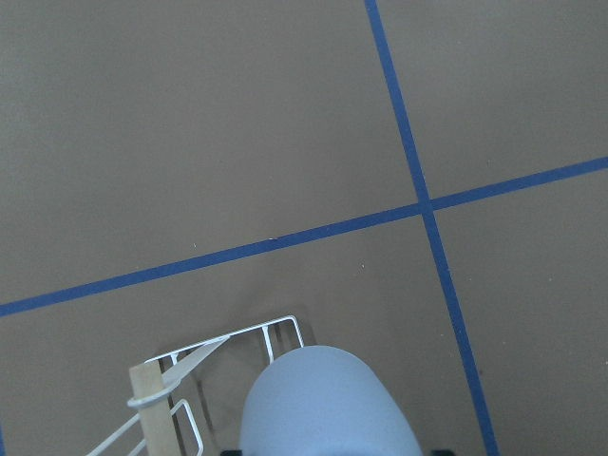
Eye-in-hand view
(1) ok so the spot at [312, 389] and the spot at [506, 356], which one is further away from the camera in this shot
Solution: the spot at [506, 356]
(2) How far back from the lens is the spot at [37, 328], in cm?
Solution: 38.5 cm
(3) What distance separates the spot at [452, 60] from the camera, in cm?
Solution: 39.5 cm
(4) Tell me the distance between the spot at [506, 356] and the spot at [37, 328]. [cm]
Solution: 40.5 cm
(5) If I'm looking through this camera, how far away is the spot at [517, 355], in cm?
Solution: 37.2 cm
